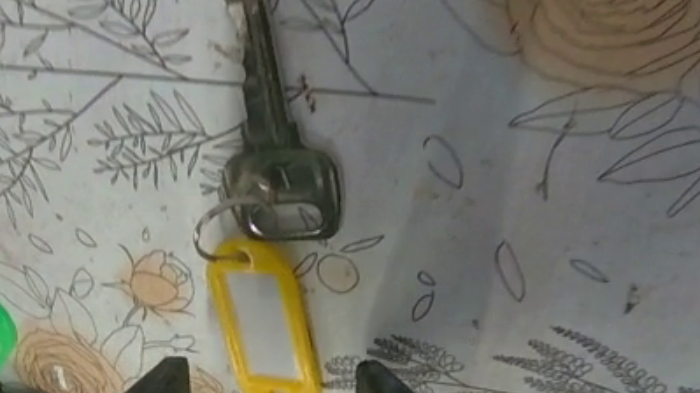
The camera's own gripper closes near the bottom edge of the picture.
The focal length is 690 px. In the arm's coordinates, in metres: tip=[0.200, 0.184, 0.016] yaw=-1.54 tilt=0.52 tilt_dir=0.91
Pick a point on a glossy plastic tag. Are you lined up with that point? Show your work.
Glossy plastic tag: at (255, 288)
Where the gripper would land: (290, 347)
Gap right in the picture ≈ -0.010 m
Gap up in the picture ≈ 0.013 m
Picture right, in the arm's axes = (cos(yaw), sin(yaw)) = (cos(-1.54), sin(-1.54)) = (0.031, -1.000)
Picture up, in the arm's axes = (-sin(yaw), cos(yaw)) = (1.000, 0.031)
Move = gap right * picture right + gap up * picture up = -0.010 * (0.031, -1.000) + 0.013 * (1.000, 0.031) = (0.013, 0.010) m
Goal = tip + move = (0.200, 0.184) + (0.013, 0.010) = (0.213, 0.194) m
Length of the move = sqrt(0.013^2 + 0.010^2) = 0.016 m
Lined up (within 0.02 m)? 0.016 < 0.02, so yes
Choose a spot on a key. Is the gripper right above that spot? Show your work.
Key: at (274, 167)
Where the gripper would land: (290, 347)
Gap right in the picture ≈ -0.004 m
Gap up in the picture ≈ 0.043 m
Picture right, in the arm's axes = (cos(yaw), sin(yaw)) = (cos(-1.54), sin(-1.54)) = (0.031, -1.000)
Picture up, in the arm's axes = (-sin(yaw), cos(yaw)) = (1.000, 0.031)
Move = gap right * picture right + gap up * picture up = -0.004 * (0.031, -1.000) + 0.043 * (1.000, 0.031) = (0.043, 0.005) m
Goal = tip + move = (0.200, 0.184) + (0.043, 0.005) = (0.243, 0.189) m
Length of the move = sqrt(0.043^2 + 0.005^2) = 0.043 m
Lined up (within 0.02 m)? 0.043 >= 0.02, so no
